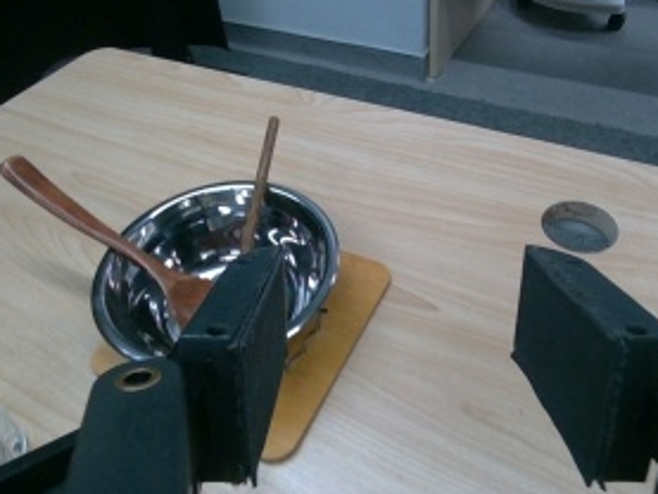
<question>Which is nearer to us in this shot, the surface at 635,473 or the surface at 143,326? Answer in JSON.</question>
<answer>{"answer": "surface at 635,473"}</answer>
<question>The surface at 397,286 closer than 20 cm to the lens? Answer in JSON.</question>
<answer>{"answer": false}</answer>
<question>what depth is the surface at 571,423 at
I need it in centimetres. Answer in JSON.</question>
<answer>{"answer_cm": 7.8}</answer>
<question>quick q: the surface at 162,238 under 59 cm from the cam? Answer in JSON.</question>
<answer>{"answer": true}</answer>
